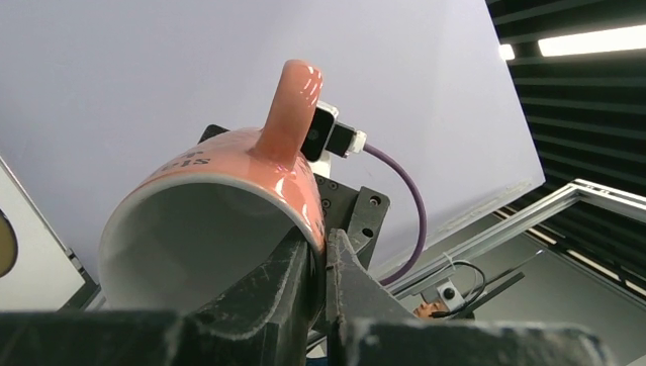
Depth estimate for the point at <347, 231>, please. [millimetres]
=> Around 272 millimetres.
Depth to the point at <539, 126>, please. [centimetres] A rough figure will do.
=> 296 centimetres from the camera.
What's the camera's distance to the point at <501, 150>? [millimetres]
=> About 943 millimetres.
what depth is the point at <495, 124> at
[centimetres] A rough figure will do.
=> Close to 93 centimetres.
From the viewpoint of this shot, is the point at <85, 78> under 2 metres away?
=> Yes
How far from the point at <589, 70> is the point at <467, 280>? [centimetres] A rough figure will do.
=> Estimated: 199 centimetres.
